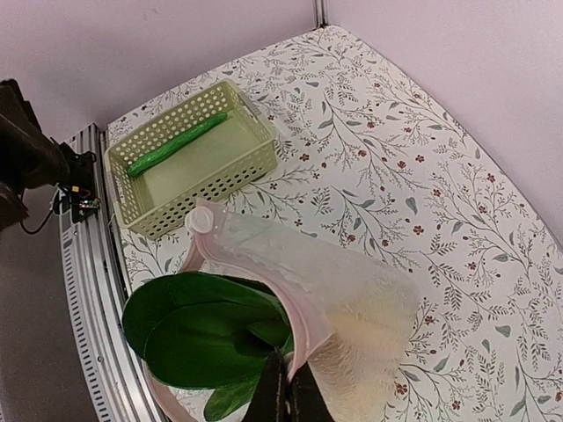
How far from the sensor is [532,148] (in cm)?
38.6

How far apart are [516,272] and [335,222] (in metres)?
0.322

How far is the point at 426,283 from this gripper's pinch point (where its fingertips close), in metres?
0.378

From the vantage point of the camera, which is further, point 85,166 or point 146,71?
point 146,71

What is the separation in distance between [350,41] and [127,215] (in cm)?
67.5

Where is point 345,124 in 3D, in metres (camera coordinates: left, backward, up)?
(-0.121, -0.560, 0.165)

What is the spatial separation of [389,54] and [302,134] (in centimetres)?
32.8

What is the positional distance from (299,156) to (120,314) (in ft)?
1.402

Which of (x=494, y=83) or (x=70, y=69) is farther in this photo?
(x=70, y=69)

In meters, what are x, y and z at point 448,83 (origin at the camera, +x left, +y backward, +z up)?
(-0.338, -0.512, 0.256)

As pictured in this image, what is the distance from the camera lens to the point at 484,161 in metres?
0.478

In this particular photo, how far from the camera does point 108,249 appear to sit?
0.508 m

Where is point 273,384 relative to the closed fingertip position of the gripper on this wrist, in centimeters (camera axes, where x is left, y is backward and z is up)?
(0.4, 2.2, 0.5)

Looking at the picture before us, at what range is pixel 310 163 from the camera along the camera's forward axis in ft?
1.731

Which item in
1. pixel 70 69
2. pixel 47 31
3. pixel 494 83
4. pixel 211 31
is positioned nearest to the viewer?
pixel 494 83

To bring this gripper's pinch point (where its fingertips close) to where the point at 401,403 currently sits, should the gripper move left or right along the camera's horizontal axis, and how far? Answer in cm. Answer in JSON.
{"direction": "right", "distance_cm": 16.1}

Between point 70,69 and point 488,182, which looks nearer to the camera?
point 488,182

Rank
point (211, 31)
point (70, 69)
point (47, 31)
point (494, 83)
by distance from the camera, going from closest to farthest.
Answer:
point (494, 83), point (47, 31), point (70, 69), point (211, 31)

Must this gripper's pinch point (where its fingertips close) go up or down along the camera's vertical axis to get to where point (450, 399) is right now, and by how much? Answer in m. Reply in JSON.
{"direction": "down", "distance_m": 0.215}

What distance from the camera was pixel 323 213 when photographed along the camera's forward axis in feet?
1.571

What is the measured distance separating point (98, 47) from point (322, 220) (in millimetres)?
654

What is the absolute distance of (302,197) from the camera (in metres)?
0.498

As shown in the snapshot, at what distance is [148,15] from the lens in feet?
1.832

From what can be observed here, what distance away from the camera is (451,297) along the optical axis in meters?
0.384

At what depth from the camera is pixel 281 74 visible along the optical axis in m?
0.659

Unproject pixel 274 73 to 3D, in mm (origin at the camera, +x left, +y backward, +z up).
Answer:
(21, -666, 324)

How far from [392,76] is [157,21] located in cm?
57.5
